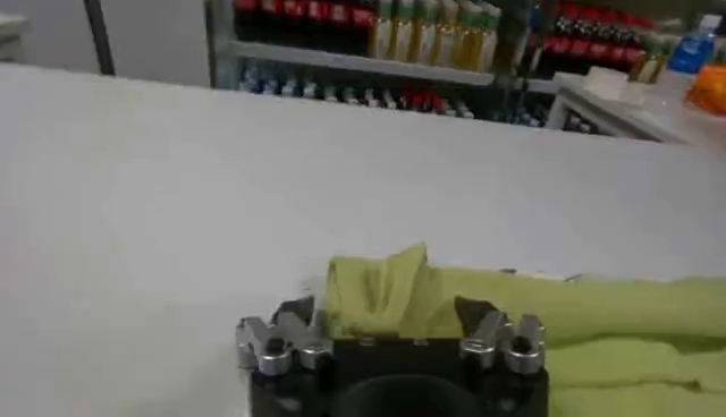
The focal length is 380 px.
**Quick one: the spot at (706,349) nearer the lens than the spot at (706,118)?**
yep

**The spot at (581,267) is how far from the camera, in cm? No need to be exact.**
32

**distance from camera to the spot at (511,58), in cm? No need to be exact.**
120

